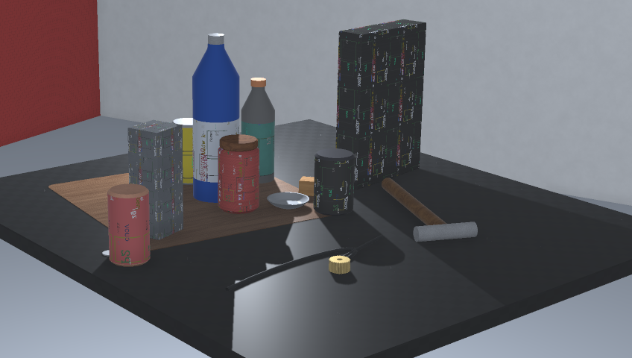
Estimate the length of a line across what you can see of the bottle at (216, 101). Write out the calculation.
Physical size ~ 31.5 cm
Endpoints: (216, 33), (216, 202)
Apparent size = 202 - 33 = 169 px
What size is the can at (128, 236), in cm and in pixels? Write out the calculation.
Physical size ~ 13.3 cm
Endpoints: (127, 183), (130, 266)
Apparent size = sqrt((130 - 127)**2 + (266 - 183)**2) = 83 px
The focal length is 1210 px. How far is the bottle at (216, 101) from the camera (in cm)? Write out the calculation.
Distance from the camera = focal length * physical size / apparent size = 1210 * 31.5 / 169 = 225.5 cm
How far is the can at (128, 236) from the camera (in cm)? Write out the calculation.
Distance from the camera = focal length * physical size / apparent size = 1210 * 13.3 / 83 = 193.9 cm
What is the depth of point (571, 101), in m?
5.392
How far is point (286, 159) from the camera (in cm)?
257.6
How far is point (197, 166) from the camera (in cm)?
227.5
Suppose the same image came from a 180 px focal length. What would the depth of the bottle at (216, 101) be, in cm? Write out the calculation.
Distance from the camera = focal length * physical size / apparent size = 180 * 31.5 / 169 = 33.6 cm
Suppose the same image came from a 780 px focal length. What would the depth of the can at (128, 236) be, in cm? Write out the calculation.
Distance from the camera = focal length * physical size / apparent size = 780 * 13.3 / 83 = 125.0 cm
